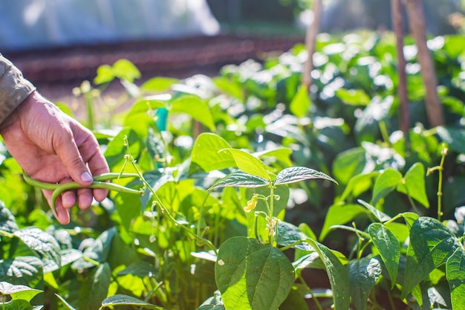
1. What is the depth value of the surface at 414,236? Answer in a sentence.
In camera coordinates, the surface at 414,236 has a depth of 835 mm.
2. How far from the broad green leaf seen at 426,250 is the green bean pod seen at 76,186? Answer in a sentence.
The actual distance between the green bean pod seen at 76,186 and the broad green leaf seen at 426,250 is close to 387 mm.
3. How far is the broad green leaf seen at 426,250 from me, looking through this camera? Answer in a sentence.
The estimated depth of the broad green leaf seen at 426,250 from the camera is 830 mm.
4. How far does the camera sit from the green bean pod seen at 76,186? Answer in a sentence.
From the viewpoint of this photo, the green bean pod seen at 76,186 is 902 mm away.
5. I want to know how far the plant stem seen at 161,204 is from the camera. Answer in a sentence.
The camera sees the plant stem seen at 161,204 at a depth of 856 mm.
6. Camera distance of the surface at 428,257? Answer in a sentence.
The depth of the surface at 428,257 is 826 mm.
